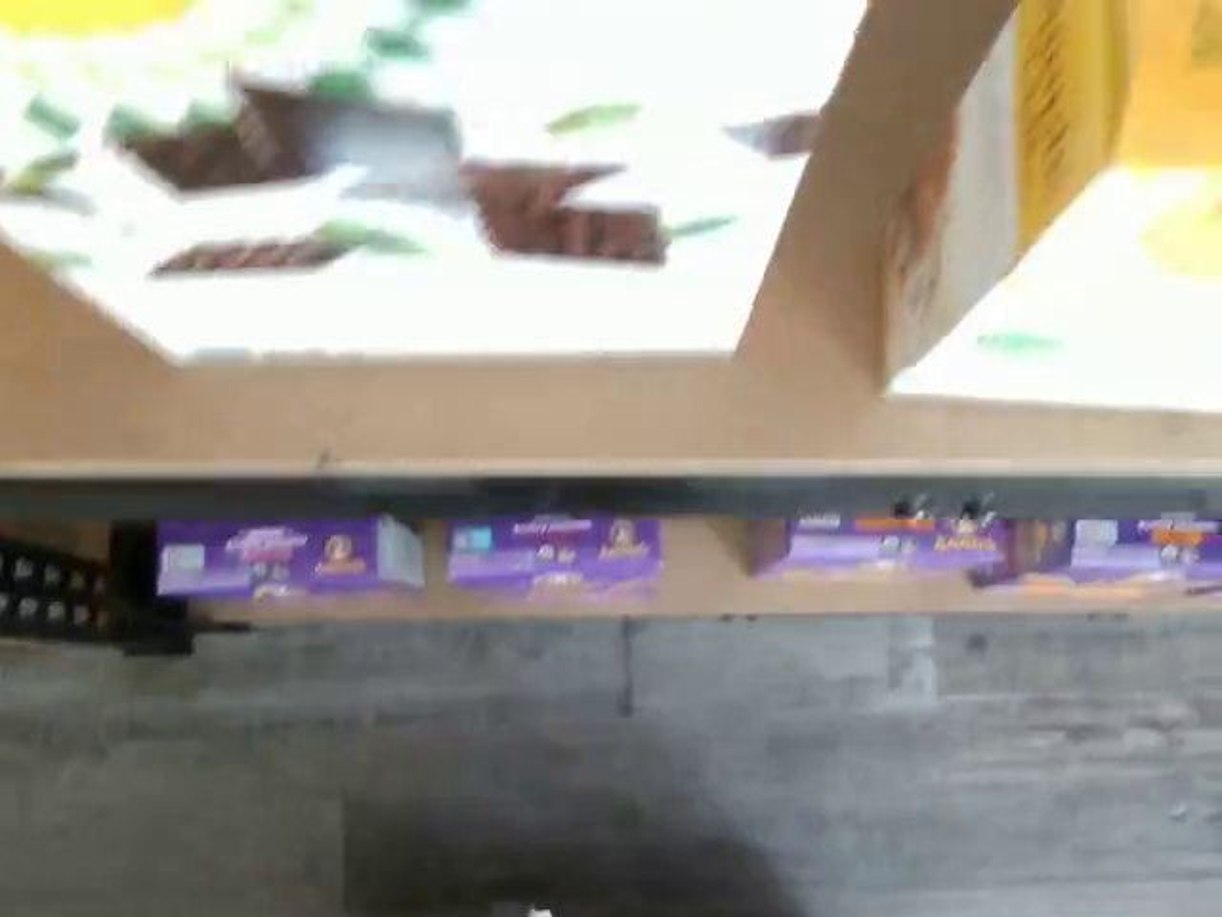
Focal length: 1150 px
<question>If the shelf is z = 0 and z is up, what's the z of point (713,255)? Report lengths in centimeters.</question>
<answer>Its height is 7.1cm.</answer>
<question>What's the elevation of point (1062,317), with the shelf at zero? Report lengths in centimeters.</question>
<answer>It's 7.1cm up.</answer>
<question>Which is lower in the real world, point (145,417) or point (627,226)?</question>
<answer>It's point (145,417).</answer>
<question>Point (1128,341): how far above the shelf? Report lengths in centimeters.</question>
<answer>It's 5.6cm up.</answer>
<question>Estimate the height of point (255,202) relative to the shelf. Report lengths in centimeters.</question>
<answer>Its height is 10.1cm.</answer>
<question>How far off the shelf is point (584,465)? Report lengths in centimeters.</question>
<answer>It's 0.0cm up.</answer>
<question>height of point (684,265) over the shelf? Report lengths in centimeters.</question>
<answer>It's 6.7cm up.</answer>
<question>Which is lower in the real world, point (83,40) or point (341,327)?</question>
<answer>Point (341,327) is lower.</answer>
